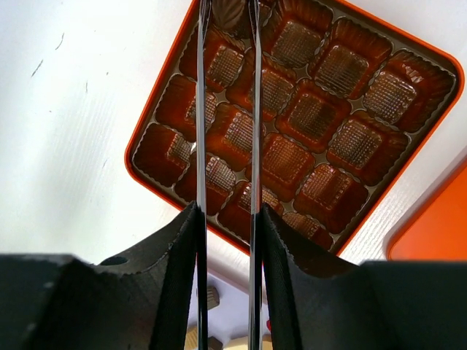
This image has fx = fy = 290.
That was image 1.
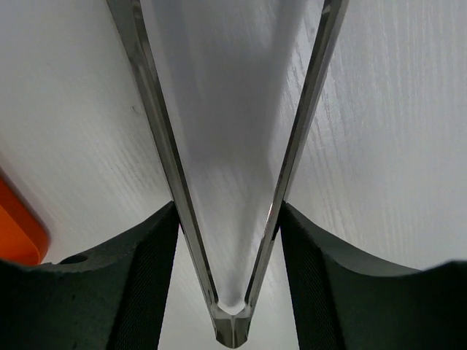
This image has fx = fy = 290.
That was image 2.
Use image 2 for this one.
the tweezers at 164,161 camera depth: 0.147 m
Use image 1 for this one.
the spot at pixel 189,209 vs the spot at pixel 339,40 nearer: the spot at pixel 189,209
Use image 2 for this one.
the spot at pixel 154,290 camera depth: 0.105 m
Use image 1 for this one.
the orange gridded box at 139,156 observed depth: 0.239 m
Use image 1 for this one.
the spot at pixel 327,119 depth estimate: 0.237 m
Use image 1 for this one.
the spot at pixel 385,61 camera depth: 0.187 m
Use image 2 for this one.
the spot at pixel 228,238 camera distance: 0.177 m
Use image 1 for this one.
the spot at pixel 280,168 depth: 0.253 m
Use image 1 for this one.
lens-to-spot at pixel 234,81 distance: 0.250 m
